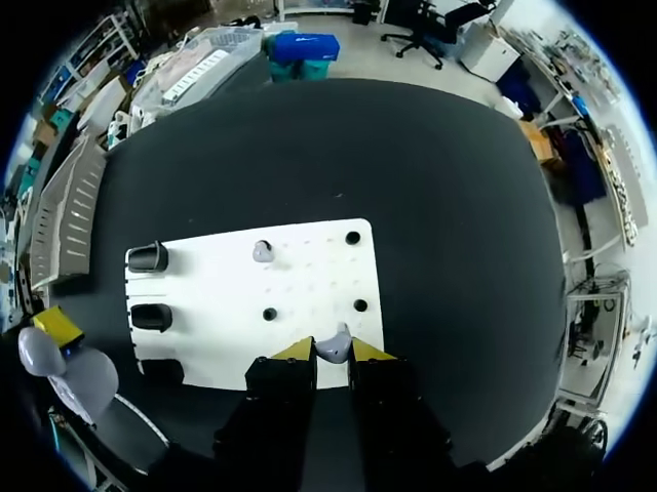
Query: Pixel (309,281) and pixel (369,75): which of them is farther from the lens?
Result: Pixel (369,75)
Query: Distance of pixel (309,281) relative to pixel (216,104) (m)? Round it.
Result: About 0.29 metres
Query: Say the depth of pixel (154,309). Measure in m. Round it.
Result: About 0.15 metres
